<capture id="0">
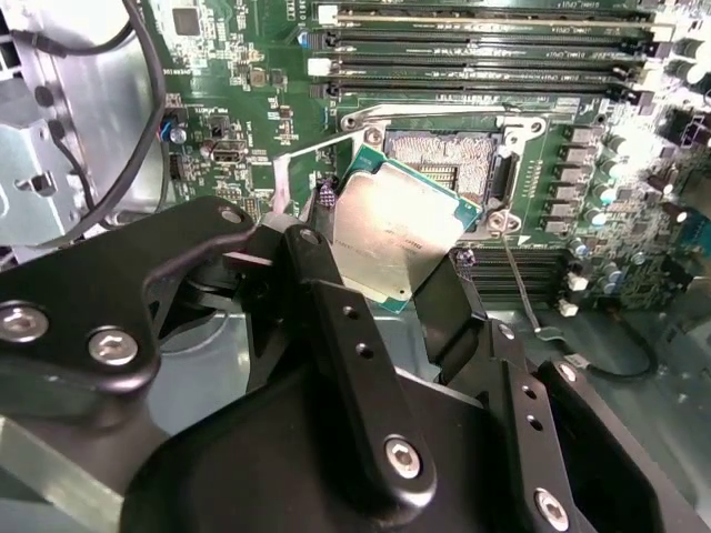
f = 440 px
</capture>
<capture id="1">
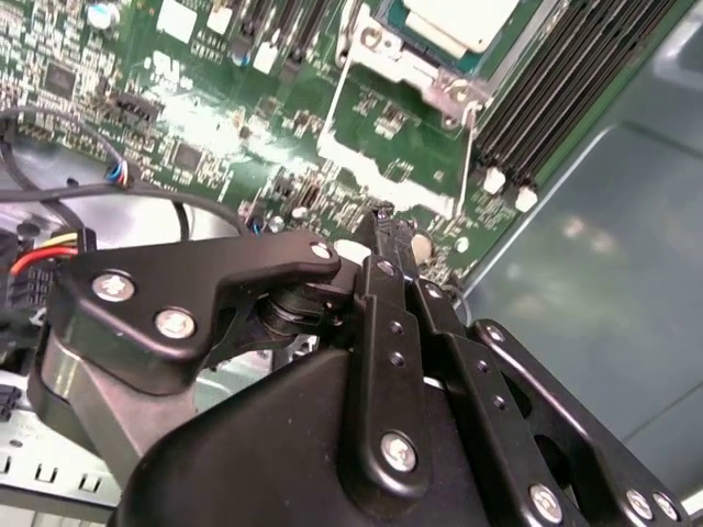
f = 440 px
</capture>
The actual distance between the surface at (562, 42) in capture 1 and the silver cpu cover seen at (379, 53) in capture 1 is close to 8.0 centimeters.
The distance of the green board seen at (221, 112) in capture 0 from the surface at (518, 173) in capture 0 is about 15.4 centimeters.
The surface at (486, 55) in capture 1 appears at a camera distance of 18.4 centimeters.
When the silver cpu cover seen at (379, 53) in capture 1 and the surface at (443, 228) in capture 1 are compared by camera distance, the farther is the surface at (443, 228) in capture 1.
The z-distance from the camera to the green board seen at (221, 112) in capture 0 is 21.7 centimeters.
